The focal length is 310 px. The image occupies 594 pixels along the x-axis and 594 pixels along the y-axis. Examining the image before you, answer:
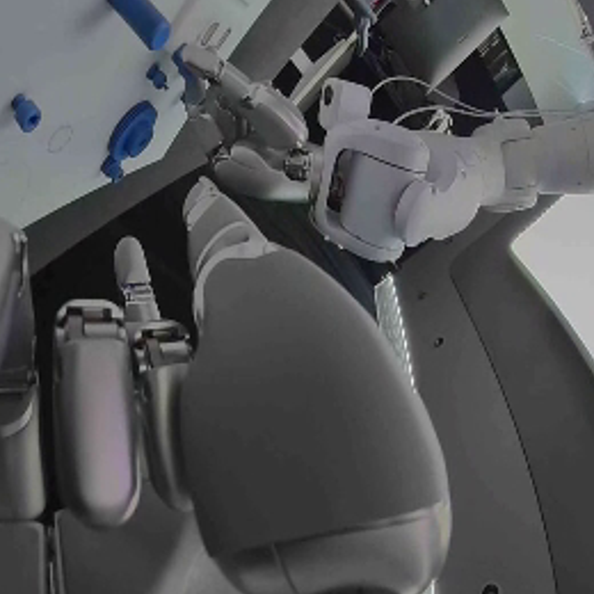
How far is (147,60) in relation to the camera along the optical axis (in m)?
0.207

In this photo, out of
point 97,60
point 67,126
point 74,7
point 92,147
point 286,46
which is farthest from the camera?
point 286,46

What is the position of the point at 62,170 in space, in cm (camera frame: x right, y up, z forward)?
(-19.8, 9.2, 20.5)

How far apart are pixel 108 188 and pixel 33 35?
0.287m

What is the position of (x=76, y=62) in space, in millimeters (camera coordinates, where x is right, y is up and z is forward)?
(-120, 112, 126)

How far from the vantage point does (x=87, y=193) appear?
278 mm

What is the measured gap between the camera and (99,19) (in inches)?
4.66

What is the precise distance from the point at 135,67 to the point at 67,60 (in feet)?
0.306

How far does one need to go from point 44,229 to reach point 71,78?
7.30 inches

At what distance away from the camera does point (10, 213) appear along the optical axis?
16.5cm

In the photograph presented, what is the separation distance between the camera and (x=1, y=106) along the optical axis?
0.092 meters

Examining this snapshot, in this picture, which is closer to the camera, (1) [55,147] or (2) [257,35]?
(1) [55,147]

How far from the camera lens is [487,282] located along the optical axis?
198.3 cm

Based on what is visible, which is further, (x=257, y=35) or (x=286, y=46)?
(x=286, y=46)

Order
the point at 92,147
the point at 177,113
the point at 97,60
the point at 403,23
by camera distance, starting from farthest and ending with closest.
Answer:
the point at 403,23 → the point at 177,113 → the point at 92,147 → the point at 97,60

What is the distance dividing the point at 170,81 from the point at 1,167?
7.56 inches

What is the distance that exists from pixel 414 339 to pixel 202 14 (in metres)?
2.259

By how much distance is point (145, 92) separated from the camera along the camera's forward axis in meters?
0.244

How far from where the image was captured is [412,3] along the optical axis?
3.916ft

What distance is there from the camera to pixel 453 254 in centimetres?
242.1

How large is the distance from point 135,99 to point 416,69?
1.397m

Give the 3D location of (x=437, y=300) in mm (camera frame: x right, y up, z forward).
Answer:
(1067, -22, 2267)

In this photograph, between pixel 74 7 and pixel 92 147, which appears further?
pixel 92 147
